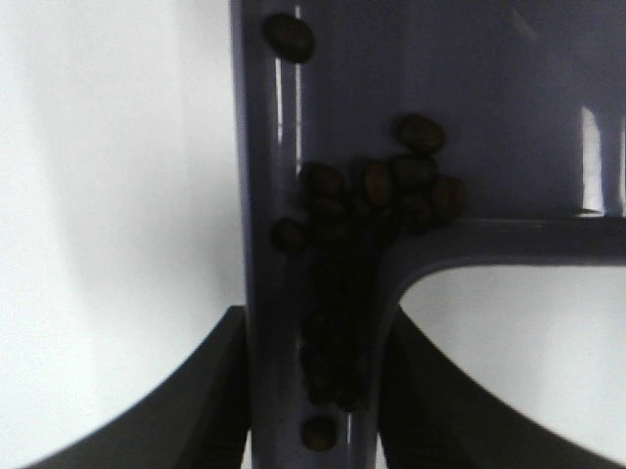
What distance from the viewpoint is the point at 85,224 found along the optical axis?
0.512 feet

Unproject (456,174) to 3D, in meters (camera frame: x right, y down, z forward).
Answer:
(0.037, -0.010, 0.125)

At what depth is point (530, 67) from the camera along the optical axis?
11.7 cm

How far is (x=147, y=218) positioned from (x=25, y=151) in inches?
1.59

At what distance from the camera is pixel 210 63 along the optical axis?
13.6cm

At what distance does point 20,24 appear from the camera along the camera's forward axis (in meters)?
0.134

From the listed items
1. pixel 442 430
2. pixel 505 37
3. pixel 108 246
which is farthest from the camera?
pixel 108 246

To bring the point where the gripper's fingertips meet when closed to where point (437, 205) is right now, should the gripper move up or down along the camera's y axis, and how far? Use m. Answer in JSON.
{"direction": "up", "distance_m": 0.034}

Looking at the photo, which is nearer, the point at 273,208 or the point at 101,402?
the point at 273,208

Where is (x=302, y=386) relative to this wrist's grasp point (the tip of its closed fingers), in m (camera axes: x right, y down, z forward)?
(-0.002, 0.017, 0.017)

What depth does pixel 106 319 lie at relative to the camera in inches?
6.64

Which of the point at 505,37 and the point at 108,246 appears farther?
the point at 108,246

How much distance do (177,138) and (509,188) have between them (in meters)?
0.094

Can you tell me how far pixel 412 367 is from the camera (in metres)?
0.088

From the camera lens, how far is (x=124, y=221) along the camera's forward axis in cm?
15.5

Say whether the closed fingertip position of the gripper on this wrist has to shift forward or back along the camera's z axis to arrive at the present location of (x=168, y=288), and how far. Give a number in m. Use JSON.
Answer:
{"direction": "forward", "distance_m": 0.043}

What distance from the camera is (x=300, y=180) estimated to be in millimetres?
126

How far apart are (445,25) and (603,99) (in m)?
0.043

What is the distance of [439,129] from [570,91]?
3.3 centimetres

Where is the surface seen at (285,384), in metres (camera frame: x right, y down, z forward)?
(-0.007, 0.049, 0.137)

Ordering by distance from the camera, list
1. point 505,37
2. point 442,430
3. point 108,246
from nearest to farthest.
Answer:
point 442,430, point 505,37, point 108,246

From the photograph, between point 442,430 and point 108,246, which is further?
point 108,246

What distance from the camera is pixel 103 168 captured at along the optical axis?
14.9 cm

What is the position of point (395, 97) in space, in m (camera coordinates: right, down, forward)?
(0.021, -0.029, 0.120)

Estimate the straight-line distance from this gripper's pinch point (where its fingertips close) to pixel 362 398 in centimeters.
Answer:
2.7

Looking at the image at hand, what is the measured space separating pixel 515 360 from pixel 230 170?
0.116 metres

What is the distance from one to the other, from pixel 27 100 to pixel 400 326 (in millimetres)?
123
